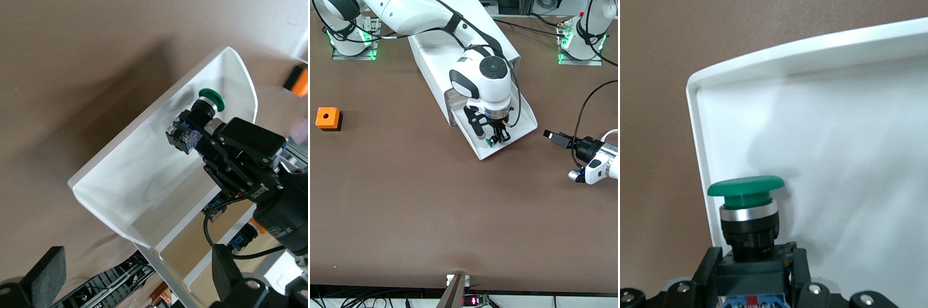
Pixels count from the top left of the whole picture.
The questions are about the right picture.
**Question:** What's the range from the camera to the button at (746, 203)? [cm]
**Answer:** 14.0 cm

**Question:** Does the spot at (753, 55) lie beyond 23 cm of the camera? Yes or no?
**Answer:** no

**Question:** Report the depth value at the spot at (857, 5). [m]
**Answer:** 0.214 m

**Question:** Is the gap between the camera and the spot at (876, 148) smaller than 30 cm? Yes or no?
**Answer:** yes

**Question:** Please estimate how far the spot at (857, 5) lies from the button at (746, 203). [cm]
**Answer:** 16.6 cm

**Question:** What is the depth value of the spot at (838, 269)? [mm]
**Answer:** 195 mm

